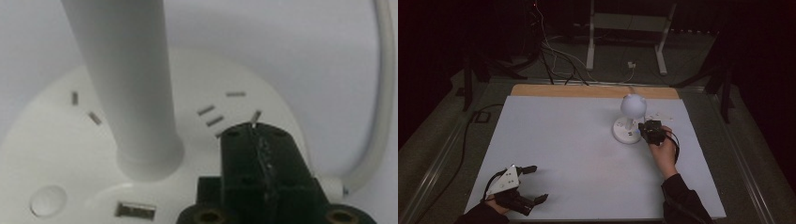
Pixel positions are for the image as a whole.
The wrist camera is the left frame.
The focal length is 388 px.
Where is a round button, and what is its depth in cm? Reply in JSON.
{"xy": [50, 201], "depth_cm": 13.2}
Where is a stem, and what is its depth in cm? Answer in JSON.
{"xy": [114, 39], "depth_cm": 8.8}
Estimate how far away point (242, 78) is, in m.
0.17
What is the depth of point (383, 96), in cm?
19.4
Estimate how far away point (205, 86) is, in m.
0.16
